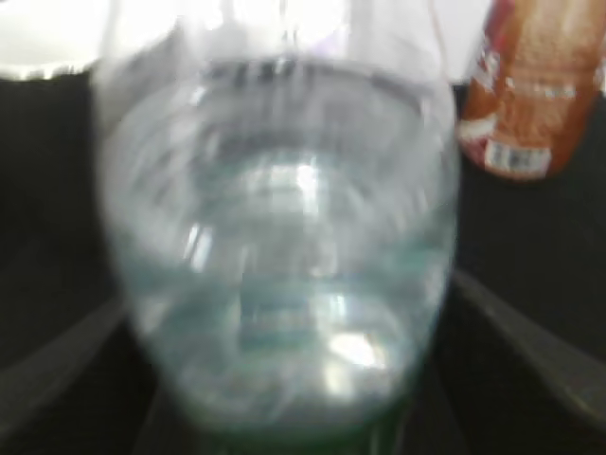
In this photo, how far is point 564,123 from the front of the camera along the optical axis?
0.197 m

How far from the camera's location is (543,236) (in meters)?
0.188

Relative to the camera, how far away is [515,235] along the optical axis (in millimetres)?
189

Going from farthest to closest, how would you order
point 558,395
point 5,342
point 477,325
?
point 5,342 → point 477,325 → point 558,395

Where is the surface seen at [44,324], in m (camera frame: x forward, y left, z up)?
(0.166, 0.092, -0.040)

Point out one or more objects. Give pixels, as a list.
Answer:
- blurred bottle [284, 190]

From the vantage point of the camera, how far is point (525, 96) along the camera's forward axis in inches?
7.68

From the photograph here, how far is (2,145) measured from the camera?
0.138 metres

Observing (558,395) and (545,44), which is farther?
(545,44)

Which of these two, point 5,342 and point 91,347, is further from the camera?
point 5,342

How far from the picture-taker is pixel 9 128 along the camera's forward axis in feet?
0.442

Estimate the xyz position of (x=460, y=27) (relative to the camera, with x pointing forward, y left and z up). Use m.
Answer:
(0.285, -0.095, 0.112)

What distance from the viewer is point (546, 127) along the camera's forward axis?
0.648ft

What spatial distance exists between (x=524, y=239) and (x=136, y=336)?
15.2 centimetres

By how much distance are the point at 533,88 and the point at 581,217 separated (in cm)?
5.7

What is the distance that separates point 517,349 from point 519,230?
123 millimetres

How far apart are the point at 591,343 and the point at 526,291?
0.025 metres

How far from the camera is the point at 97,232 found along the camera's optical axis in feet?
0.623
